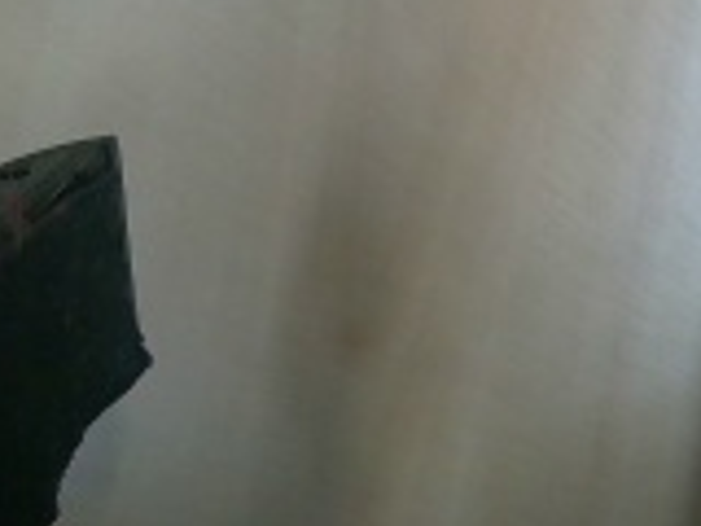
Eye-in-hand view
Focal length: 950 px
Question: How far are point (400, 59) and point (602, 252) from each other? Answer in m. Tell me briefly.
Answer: They're about 0.04 m apart.

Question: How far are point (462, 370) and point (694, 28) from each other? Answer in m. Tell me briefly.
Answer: They're about 0.05 m apart.

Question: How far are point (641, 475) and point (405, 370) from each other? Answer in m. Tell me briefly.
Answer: They're about 0.03 m apart.

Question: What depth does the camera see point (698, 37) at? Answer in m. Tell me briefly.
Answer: 0.12 m or so.

